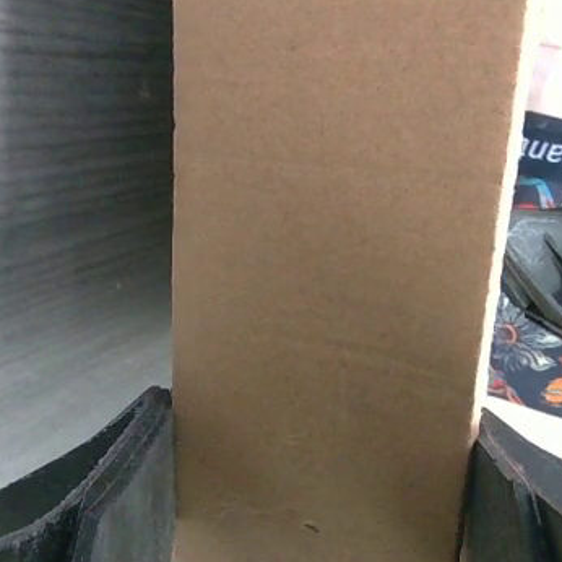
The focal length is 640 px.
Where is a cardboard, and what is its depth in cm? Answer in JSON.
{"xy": [351, 78], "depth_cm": 10.1}
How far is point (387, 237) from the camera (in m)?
0.105
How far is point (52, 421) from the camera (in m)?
0.163
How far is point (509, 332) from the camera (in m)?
0.502
